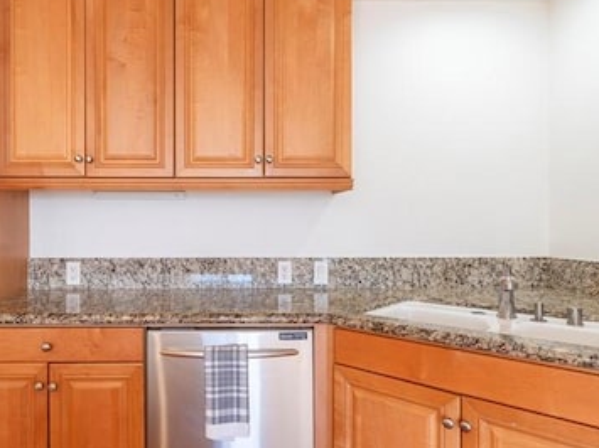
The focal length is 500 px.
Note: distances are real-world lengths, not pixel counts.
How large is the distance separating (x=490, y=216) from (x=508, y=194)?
0.14 meters

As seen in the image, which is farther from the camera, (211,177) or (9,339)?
(211,177)

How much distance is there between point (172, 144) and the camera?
2.04 metres

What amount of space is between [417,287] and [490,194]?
58 cm

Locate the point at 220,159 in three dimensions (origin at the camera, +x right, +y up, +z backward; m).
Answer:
(-0.34, 0.27, -2.07)

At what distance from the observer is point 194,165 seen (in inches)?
81.0

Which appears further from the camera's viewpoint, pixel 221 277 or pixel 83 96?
pixel 221 277

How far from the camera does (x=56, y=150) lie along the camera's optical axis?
1.97 metres

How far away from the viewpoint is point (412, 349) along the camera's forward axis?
160cm

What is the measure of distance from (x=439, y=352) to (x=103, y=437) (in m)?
1.17

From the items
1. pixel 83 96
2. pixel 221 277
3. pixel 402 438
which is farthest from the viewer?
pixel 221 277

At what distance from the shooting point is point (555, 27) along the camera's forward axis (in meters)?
2.54

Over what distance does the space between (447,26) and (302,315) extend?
1.64 metres

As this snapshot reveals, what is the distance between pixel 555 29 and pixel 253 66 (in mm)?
1489

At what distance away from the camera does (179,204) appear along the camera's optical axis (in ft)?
7.78

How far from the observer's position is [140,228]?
92.4 inches

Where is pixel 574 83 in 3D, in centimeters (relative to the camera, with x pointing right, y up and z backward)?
(122, 63, -243)

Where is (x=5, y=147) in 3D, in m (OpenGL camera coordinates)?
(-1.21, 0.32, -1.94)

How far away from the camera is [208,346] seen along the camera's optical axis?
1742mm

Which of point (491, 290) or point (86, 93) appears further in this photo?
point (491, 290)

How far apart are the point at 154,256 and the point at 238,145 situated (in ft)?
2.33

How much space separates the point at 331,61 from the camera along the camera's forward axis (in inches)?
83.5

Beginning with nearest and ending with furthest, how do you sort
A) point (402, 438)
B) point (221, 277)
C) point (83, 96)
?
point (402, 438)
point (83, 96)
point (221, 277)
